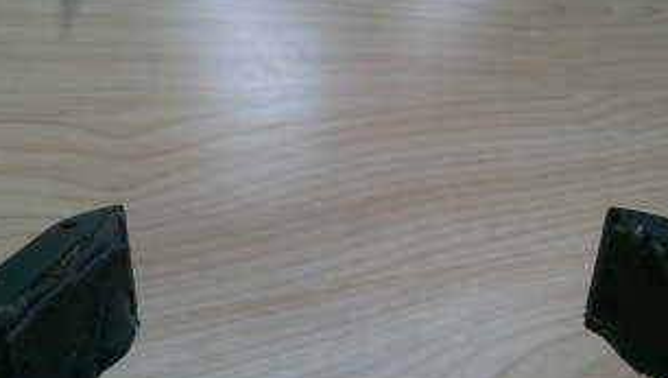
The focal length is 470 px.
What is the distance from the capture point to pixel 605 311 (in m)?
0.086

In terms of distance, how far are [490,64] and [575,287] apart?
0.138 m

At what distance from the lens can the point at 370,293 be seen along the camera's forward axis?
0.142 m

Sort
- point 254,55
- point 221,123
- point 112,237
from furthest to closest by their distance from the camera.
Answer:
point 254,55 > point 221,123 > point 112,237

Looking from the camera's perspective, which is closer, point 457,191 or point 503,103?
point 457,191

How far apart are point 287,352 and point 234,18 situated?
0.174 meters

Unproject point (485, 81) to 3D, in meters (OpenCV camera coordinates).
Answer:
(0.076, -0.053, 0.245)

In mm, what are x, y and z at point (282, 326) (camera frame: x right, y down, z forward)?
(-14, 38, 129)

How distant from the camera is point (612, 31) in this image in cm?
33.0

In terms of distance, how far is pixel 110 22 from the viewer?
0.688 ft

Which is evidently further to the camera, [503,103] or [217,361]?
[503,103]

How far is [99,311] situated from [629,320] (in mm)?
89

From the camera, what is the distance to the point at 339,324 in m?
0.133

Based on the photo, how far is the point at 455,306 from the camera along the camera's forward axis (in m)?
0.146

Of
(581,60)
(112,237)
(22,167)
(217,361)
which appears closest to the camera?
(112,237)

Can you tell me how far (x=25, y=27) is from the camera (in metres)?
0.194

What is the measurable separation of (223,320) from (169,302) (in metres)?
0.016

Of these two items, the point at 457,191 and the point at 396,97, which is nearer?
the point at 457,191

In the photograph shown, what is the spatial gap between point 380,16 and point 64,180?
0.191 meters

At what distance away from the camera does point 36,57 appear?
0.598 feet

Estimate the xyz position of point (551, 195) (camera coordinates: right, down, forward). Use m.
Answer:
(0.086, 0.003, 0.193)

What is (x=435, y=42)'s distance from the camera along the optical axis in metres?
0.262

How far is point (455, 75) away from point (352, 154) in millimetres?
91
